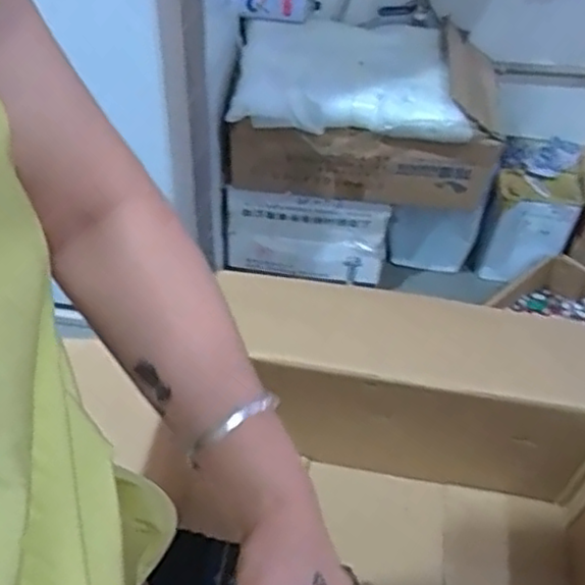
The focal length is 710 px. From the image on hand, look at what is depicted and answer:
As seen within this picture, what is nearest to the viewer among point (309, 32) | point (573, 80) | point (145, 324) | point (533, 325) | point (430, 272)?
point (145, 324)

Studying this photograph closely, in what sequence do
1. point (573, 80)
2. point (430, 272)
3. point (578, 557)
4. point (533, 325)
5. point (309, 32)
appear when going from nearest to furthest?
point (578, 557), point (533, 325), point (309, 32), point (573, 80), point (430, 272)

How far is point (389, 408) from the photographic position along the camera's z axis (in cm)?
93.8

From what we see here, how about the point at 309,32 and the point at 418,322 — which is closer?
the point at 418,322

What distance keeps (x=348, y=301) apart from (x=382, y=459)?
0.868ft

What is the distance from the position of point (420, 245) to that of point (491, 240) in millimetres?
168

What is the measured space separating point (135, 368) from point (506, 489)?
80.0 cm

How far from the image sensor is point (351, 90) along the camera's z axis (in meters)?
1.276

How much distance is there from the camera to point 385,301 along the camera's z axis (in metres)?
0.969

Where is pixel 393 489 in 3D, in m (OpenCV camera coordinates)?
(0.148, 0.287, 1.072)

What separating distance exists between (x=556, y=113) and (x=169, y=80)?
3.162 ft

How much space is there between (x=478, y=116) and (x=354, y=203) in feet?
1.002

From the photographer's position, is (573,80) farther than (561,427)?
Yes

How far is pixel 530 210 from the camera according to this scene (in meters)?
1.541

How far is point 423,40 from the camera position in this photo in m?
1.382

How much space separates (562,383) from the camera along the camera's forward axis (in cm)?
88.5

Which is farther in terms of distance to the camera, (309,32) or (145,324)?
(309,32)

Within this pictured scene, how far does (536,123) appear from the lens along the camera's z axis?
160.1 centimetres

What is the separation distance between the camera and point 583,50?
1514mm

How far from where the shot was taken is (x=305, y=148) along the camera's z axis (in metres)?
1.364

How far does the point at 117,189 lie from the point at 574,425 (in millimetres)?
718

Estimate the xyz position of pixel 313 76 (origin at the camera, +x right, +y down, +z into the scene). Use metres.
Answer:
(0.039, -0.399, 1.291)

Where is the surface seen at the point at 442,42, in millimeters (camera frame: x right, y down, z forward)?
(301, -500, 1394)
